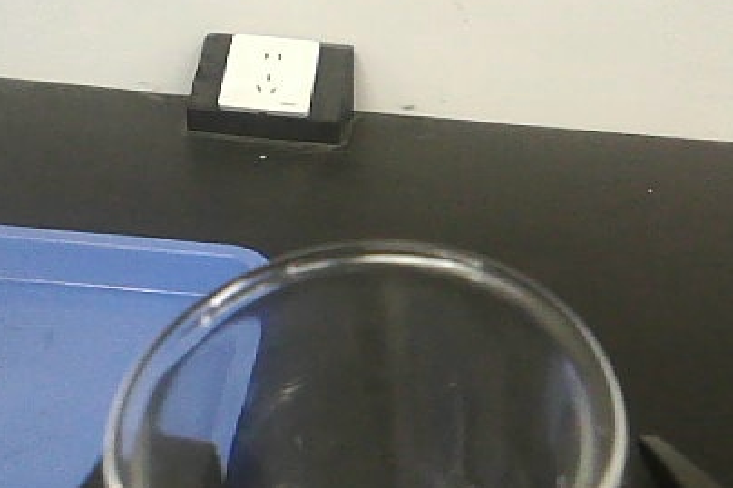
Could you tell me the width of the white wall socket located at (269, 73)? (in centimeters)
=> 9 cm
